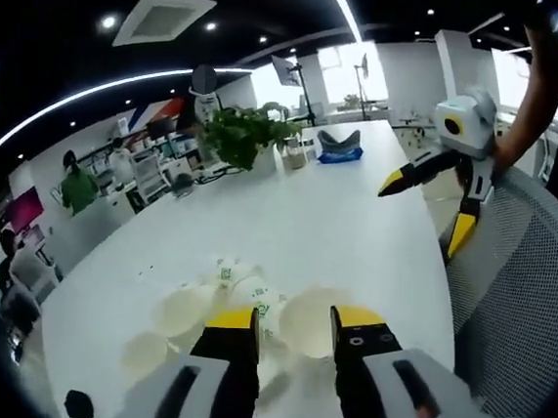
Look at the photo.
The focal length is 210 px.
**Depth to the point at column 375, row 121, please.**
1533 mm

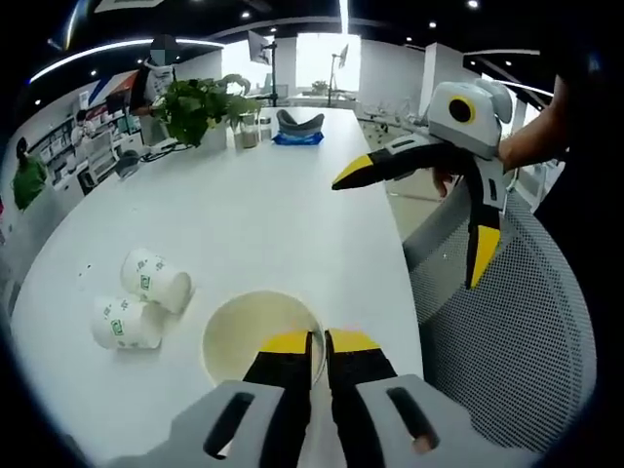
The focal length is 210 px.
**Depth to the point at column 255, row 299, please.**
124 mm

